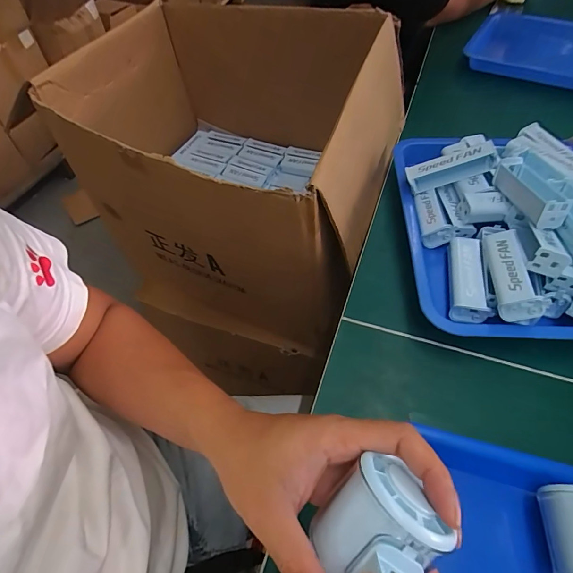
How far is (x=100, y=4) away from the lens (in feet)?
6.936

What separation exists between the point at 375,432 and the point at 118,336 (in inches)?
9.76

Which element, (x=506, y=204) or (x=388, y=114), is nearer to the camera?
(x=506, y=204)

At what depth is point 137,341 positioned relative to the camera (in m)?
0.347

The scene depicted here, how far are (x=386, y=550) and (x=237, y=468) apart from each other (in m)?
0.087

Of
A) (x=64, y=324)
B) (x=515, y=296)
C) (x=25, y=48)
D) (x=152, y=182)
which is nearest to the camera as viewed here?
(x=64, y=324)

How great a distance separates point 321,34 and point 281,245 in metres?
0.417

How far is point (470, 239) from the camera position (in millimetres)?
441

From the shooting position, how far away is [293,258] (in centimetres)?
46.8

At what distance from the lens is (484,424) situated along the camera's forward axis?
356 millimetres

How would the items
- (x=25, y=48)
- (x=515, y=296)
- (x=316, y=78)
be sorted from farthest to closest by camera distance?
(x=25, y=48) > (x=316, y=78) > (x=515, y=296)

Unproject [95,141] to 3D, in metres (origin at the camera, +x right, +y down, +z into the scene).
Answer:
(-0.240, -0.182, 0.471)

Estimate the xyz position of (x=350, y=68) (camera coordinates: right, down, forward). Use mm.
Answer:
(114, -390, 672)

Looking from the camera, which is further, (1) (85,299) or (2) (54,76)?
(2) (54,76)

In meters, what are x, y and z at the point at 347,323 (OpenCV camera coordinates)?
(0.066, 0.040, 0.412)

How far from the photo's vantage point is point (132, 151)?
1.424ft

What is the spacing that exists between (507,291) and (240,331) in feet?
1.677

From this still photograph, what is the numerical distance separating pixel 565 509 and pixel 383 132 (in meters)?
0.478

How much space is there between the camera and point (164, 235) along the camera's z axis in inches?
23.40

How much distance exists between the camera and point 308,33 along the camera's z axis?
63.7cm

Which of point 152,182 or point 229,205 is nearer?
point 229,205

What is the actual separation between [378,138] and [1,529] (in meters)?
0.555

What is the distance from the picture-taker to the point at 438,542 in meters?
0.175
